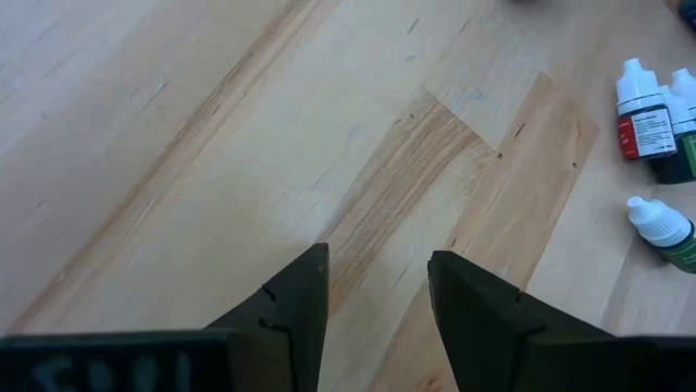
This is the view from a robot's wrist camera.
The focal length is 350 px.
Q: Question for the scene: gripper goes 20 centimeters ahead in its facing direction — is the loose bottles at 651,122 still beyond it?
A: No
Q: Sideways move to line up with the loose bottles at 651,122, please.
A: 12.6 centimeters right to line up with the loose bottles at 651,122.
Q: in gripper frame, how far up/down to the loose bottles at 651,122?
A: In gripper coordinates, the vertical correction needed to align with the loose bottles at 651,122 is 3.4 centimeters up.
